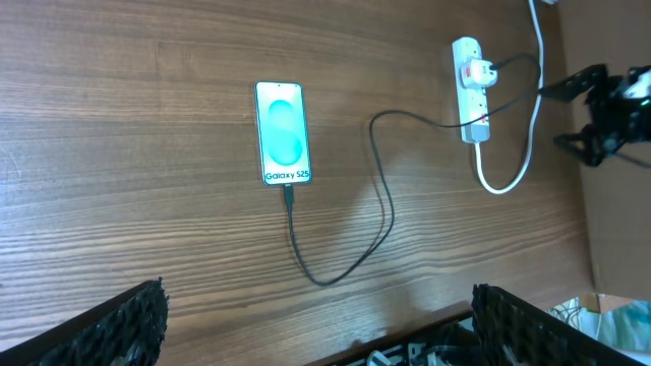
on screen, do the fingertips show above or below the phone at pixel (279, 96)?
The fingertips appear below the phone at pixel (279, 96) in the 2D image.
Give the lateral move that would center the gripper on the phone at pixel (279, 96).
That's 6.7 centimeters to the left.
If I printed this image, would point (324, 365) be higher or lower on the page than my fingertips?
In the image, point (324, 365) appears lower than the fingertips.
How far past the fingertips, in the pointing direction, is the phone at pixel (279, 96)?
Around 40.4 centimeters to go.
